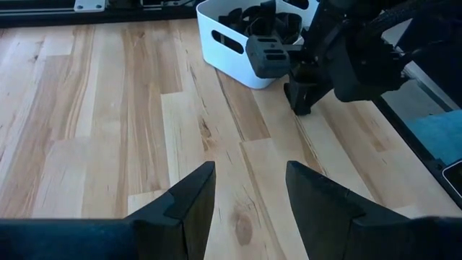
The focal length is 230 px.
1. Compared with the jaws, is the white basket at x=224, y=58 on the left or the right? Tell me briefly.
The white basket at x=224, y=58? left.
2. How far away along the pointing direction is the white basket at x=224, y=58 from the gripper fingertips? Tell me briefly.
Estimated 26.6 cm.
